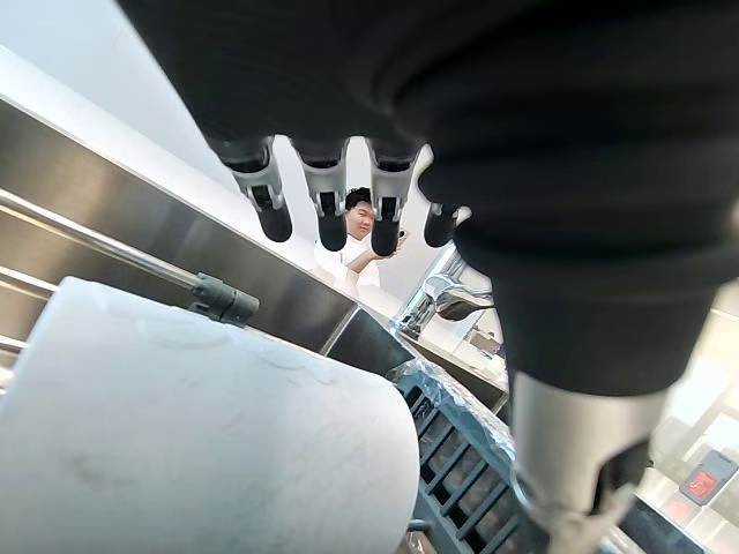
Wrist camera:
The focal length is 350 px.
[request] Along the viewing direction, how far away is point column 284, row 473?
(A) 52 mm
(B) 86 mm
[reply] (B)
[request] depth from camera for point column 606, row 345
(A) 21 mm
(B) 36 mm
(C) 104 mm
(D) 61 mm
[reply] (D)
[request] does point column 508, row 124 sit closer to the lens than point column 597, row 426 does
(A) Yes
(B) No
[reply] (A)
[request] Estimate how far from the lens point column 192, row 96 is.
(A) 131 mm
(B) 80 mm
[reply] (B)
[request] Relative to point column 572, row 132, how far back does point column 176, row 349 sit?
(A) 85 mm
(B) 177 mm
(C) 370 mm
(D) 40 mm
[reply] (D)
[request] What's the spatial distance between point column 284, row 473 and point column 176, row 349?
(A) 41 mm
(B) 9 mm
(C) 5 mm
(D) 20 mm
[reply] (A)
